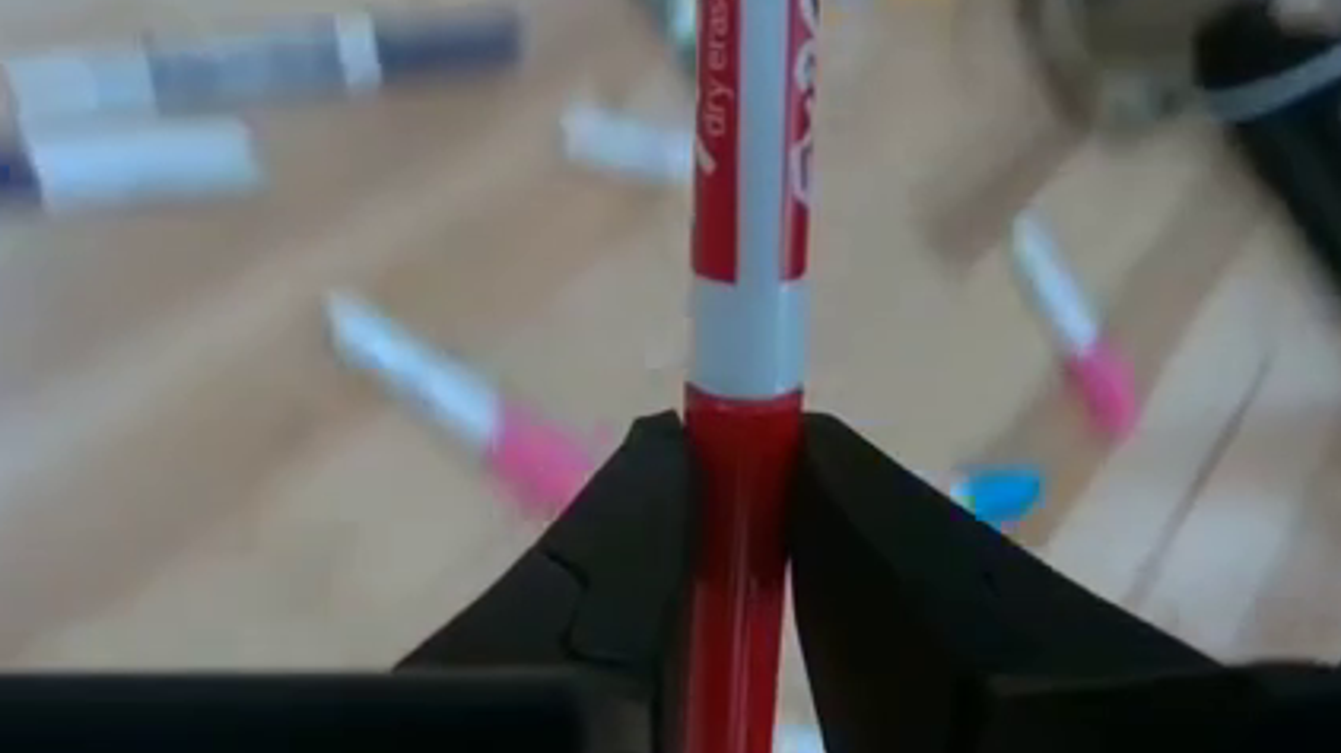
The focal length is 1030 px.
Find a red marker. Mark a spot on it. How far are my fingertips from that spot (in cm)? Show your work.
Where the fingertips would meet: pixel (747, 469), depth: about 11.0 cm
Red marker: pixel (732, 646), depth: about 9.7 cm
Forward = object depth - fingertip depth = 9.7 - 11.0 = -1.3 cm
Right of the fingertips: about -0.3 cm
Down from the fingertips: about 1.5 cm
Total distance = sqrt(forward^2 + right^2 + down^2) = sqrt((-1.3)^2 + (-0.3)^2 + 1.5^2) = 2.0 cm
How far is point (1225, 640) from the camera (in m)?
0.392
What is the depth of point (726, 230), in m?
0.091
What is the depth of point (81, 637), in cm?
22.1
